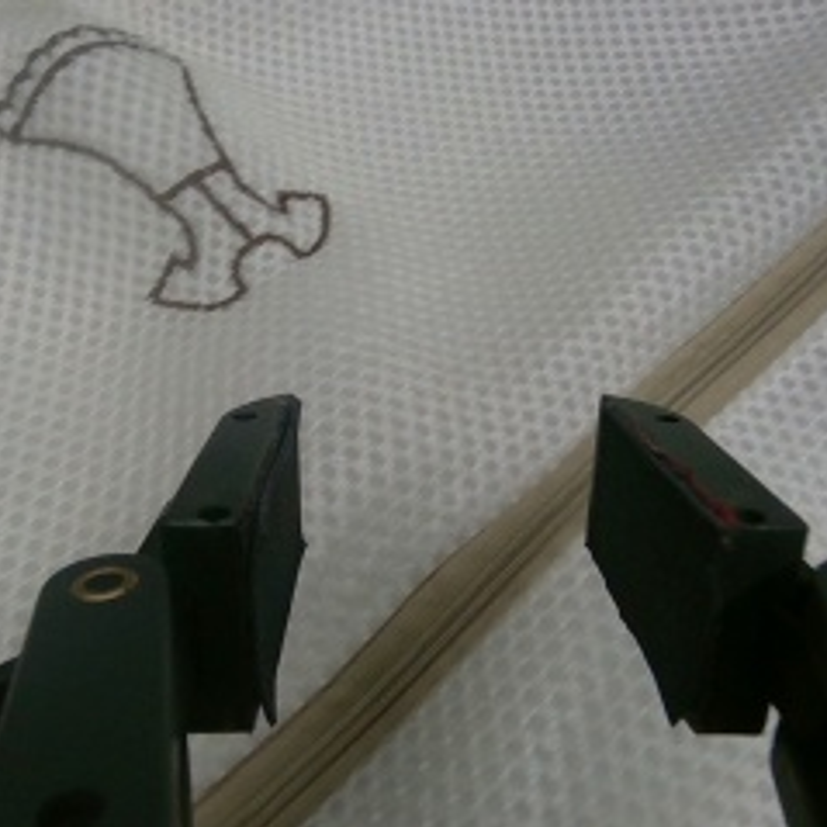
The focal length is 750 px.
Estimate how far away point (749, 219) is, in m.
0.185
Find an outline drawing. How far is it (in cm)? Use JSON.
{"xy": [261, 219], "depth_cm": 18.6}
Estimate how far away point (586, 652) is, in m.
0.133
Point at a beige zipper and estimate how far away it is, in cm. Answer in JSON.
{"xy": [323, 742], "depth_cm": 12.8}
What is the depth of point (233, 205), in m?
0.186
